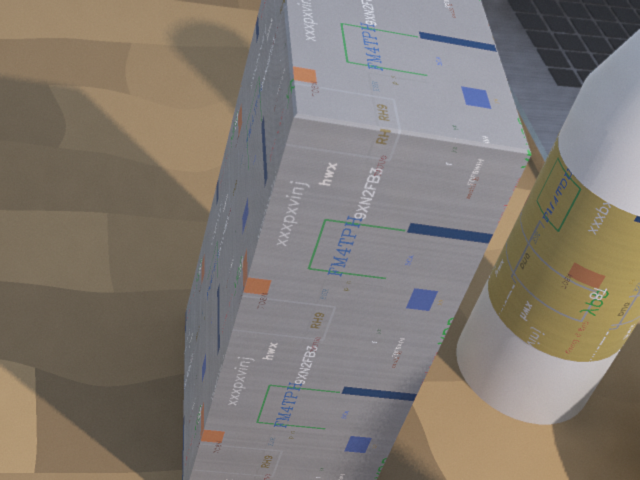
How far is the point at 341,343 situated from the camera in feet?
1.116

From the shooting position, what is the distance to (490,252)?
1.766 ft

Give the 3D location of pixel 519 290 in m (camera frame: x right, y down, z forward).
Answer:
(0.076, 0.019, 0.433)

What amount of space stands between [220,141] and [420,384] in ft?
0.751

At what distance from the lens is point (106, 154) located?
0.522m

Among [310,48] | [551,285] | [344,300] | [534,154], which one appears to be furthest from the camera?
[534,154]

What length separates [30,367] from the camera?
42.3 centimetres

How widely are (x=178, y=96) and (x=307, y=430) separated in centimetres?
24.9

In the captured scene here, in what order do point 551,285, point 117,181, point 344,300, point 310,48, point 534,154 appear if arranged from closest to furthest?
point 310,48
point 344,300
point 551,285
point 117,181
point 534,154

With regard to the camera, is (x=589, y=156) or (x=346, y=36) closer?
(x=346, y=36)

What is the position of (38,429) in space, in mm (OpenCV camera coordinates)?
(-101, 68, 404)

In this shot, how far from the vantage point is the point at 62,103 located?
21.29 inches

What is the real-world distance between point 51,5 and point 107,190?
5.78 inches

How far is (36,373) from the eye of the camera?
0.421m

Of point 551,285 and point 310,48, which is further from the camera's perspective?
point 551,285

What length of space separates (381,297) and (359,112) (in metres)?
0.064

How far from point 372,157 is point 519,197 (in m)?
0.298

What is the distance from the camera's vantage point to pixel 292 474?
1.263 feet

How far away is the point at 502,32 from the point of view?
2.202 feet

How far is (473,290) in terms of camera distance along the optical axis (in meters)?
0.515

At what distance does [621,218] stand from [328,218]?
5.26 inches

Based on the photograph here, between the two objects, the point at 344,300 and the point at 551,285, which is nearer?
the point at 344,300

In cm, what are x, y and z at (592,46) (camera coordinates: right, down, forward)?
(16.5, -11.7, 68.4)
